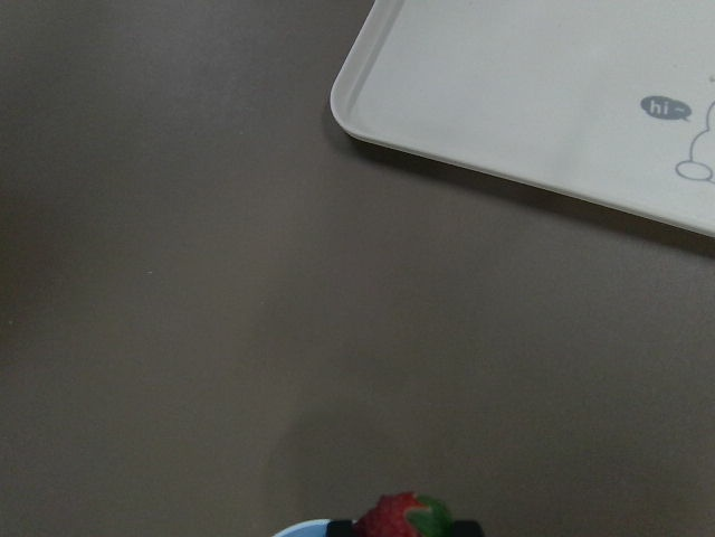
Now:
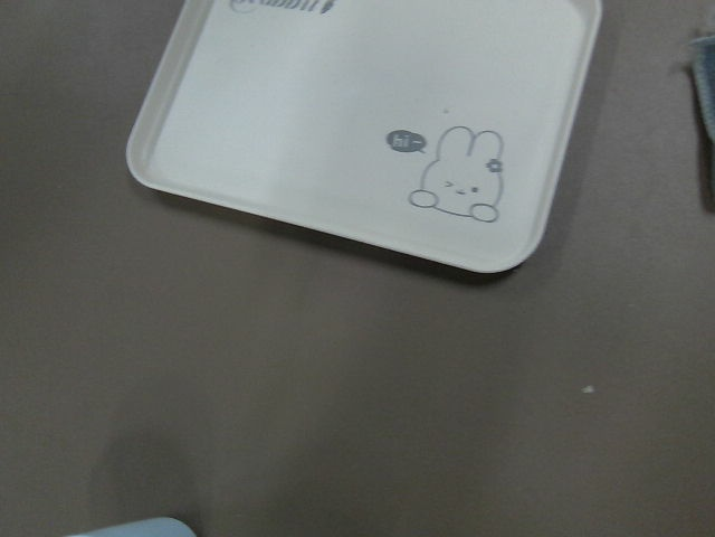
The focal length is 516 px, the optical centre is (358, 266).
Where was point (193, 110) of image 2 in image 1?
[404, 61]
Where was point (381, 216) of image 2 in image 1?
[640, 186]
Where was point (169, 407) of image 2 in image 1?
[367, 385]
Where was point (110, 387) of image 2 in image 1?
[292, 355]
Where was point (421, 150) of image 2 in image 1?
[686, 118]
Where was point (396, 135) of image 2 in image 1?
[652, 101]
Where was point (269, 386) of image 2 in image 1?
[499, 370]
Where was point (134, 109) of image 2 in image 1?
[333, 57]
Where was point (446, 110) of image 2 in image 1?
[713, 78]
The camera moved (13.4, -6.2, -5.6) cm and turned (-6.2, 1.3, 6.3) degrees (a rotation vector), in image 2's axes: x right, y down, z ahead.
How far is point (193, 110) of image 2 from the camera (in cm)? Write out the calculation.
In image 1: (404, 61)
Lens distortion: small
Corrected for the turn = (404, 61) rotated by (6.2, -1.3, -6.3) degrees = (367, -10)
Disparity in x = 367 − 193 = 174 px
Pixels from centre = 367 − 358 = 9 px
Depth = (focal length × move right − pixels from centre × move ahead) ÷ disparity = (516 × 13.4 − 9 × (-5.6)) ÷ 174 = (6914.4 − (-50.4)) ÷ 174 = 6964.8 ÷ 174 = 40.0 cm
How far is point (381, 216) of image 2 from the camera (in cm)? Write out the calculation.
In image 1: (640, 186)
Lens distortion: small
Corrected for the turn = (640, 186) rotated by (6.2, -1.3, -6.3) degrees = (618, 98)
Disparity in x = 618 − 381 = 237 px
Pixels from centre = 618 − 358 = 260 px
Depth = (focal length × move right − pixels from centre × move ahead) ÷ disparity = (516 × 13.4 − 260 × (-5.6)) ÷ 237 = (6914.4 − (-1456)) ÷ 237 = 8370.4 ÷ 237 = 35.3 cm
